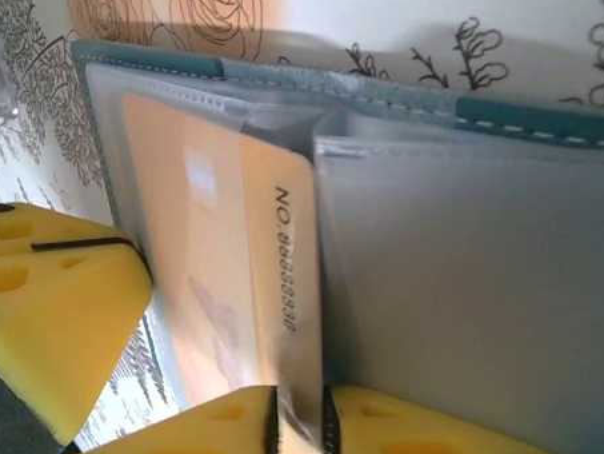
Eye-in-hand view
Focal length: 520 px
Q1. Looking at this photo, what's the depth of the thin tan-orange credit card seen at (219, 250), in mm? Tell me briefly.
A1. 94 mm, roughly.

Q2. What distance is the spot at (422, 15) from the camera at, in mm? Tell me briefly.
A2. 61 mm from the camera.

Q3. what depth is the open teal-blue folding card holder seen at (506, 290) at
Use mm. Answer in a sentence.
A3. The depth is 59 mm.

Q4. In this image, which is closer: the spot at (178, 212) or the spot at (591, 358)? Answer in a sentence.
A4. The closer one is the spot at (591, 358).

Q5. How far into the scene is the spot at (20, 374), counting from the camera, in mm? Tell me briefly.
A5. Depth: 98 mm.

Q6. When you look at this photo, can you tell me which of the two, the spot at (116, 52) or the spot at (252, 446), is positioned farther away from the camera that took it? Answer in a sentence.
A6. The spot at (116, 52) is more distant.

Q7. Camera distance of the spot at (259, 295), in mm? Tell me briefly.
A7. Depth: 89 mm.

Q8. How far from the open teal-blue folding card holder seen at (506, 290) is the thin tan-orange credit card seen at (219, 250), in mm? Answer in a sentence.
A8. I'd say 52 mm.

